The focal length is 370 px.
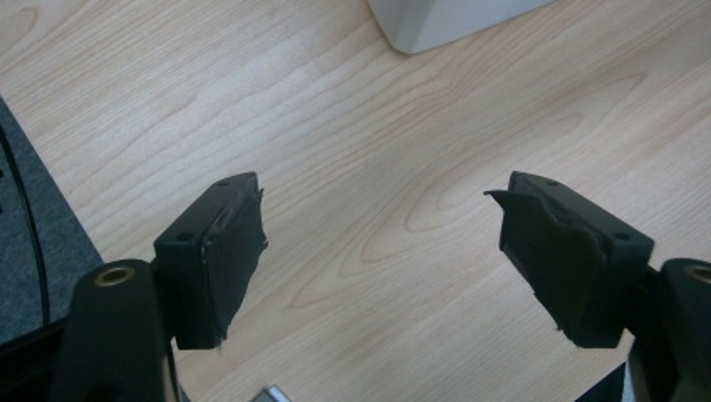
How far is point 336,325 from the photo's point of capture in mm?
204

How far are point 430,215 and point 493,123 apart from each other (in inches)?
2.69

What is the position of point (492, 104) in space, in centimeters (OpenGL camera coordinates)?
(8.3, 5.9, -22.0)

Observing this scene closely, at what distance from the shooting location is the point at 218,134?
21.1 cm

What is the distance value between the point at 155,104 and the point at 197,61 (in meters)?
0.035

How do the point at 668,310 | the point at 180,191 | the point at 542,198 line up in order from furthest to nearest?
the point at 180,191
the point at 542,198
the point at 668,310

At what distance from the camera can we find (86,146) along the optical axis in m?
0.206

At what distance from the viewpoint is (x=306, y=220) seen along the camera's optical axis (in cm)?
20.9

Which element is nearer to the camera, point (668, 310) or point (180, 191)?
point (668, 310)

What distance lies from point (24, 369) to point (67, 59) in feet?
0.717

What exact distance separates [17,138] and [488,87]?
1.099 m

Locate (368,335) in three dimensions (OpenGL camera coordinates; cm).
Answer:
(0.7, -7.6, -20.5)

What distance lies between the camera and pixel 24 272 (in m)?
0.827

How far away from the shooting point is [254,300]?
0.203 meters

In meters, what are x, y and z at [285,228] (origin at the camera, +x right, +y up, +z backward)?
(-0.040, -0.016, -0.208)

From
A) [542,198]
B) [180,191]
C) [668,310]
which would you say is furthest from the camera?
[180,191]

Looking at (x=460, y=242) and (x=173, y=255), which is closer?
(x=173, y=255)

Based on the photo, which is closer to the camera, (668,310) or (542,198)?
(668,310)

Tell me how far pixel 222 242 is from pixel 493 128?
18.7 centimetres

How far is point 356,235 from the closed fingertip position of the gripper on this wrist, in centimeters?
9.7

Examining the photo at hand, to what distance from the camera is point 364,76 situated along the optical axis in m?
0.218

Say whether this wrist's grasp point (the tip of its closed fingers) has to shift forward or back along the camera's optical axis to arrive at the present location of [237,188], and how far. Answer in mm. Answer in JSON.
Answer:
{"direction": "back", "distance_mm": 18}

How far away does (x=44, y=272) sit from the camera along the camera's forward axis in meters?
0.825

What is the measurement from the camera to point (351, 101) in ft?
0.709

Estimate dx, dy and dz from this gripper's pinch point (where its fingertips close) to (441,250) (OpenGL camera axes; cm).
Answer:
(4.0, -2.1, -9.7)

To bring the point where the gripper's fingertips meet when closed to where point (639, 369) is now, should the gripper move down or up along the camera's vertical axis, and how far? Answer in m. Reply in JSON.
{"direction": "down", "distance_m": 0.023}

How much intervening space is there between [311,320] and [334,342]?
18 millimetres
